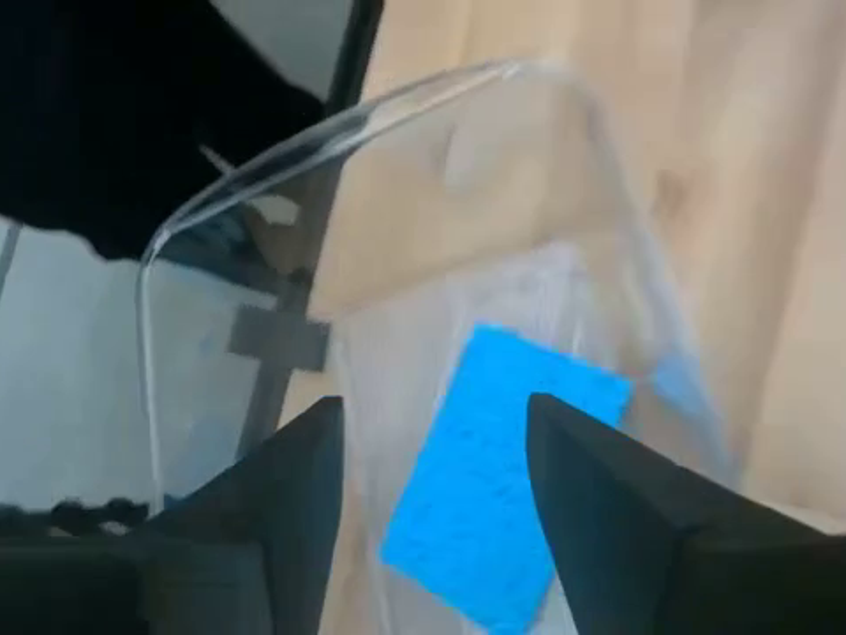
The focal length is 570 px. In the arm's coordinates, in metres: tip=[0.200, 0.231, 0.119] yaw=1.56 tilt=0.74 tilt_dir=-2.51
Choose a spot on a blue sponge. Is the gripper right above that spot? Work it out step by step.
Blue sponge: pixel (466, 540)
Spot straight below the gripper: (572, 433)
Offset right in the image ≈ -0.038 m
Offset up in the image ≈ -0.040 m
Image right, in the arm's axes = (cos(yaw), sin(yaw)) = (cos(1.56), sin(1.56)) = (0.011, 1.000)
Image up, in the arm's axes = (-sin(yaw), cos(yaw)) = (-1.000, 0.011)
Move = offset right × image right + offset up × image up = -0.038 × (0.011, 1.000) + (-0.040) × (-1.000, 0.011) = (0.040, -0.038) m
New position = tip + move = (0.200, 0.231) + (0.040, -0.038) = (0.240, 0.193) m
Length of the move = √(0.040² + (-0.038)²) = 0.055 m
Lined up (within 0.02 m)? 0.055 ≥ 0.02, so no
